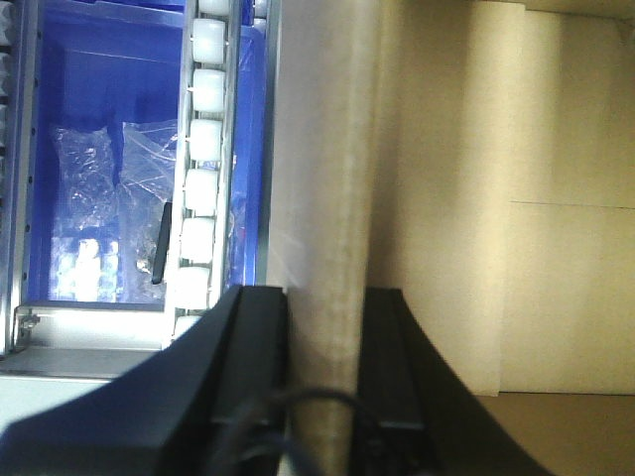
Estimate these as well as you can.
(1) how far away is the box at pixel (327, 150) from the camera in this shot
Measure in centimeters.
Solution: Roughly 8.3 centimeters.
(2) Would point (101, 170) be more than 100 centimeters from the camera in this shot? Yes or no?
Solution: No.
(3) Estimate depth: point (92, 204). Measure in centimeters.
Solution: Roughly 76.0 centimeters.
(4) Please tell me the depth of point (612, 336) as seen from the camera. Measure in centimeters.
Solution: Roughly 36.4 centimeters.
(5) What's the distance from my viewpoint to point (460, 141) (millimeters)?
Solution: Roughly 334 millimeters.
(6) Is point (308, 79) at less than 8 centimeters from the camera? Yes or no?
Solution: No.
